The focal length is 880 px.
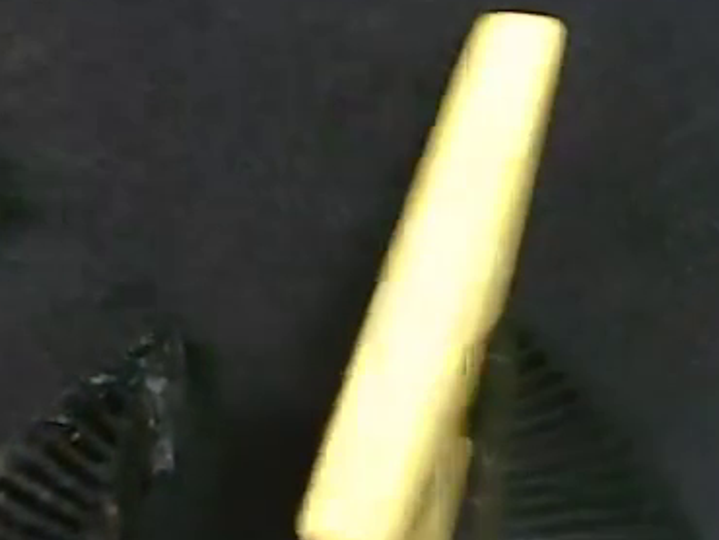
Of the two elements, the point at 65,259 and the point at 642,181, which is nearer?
the point at 65,259

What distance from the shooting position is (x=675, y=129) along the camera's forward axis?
0.13m

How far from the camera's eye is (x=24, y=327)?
0.363ft

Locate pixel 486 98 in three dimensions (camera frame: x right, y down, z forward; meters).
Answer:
(0.016, -0.022, 0.114)

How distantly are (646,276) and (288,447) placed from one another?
5.9 centimetres

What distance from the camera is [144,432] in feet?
0.35

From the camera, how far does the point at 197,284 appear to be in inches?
4.57

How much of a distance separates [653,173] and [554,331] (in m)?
0.03

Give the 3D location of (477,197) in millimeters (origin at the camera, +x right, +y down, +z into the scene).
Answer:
(15, -9, 112)

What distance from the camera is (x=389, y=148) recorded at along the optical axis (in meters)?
0.12

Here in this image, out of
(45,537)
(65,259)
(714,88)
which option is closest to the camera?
(45,537)

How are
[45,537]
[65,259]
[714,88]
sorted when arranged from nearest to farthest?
1. [45,537]
2. [65,259]
3. [714,88]

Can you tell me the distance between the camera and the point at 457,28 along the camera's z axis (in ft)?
0.38

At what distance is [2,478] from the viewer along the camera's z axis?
0.09m

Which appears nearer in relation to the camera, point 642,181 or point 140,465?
point 140,465

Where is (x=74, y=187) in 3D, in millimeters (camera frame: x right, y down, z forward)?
(-35, -10, 106)

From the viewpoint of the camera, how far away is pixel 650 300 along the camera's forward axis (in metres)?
0.14

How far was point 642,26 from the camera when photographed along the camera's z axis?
4.82 inches

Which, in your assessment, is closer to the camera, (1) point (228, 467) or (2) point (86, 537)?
(2) point (86, 537)

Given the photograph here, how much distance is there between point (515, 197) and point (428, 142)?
13 millimetres

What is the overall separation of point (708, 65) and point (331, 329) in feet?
0.21

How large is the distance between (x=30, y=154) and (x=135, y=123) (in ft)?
0.04
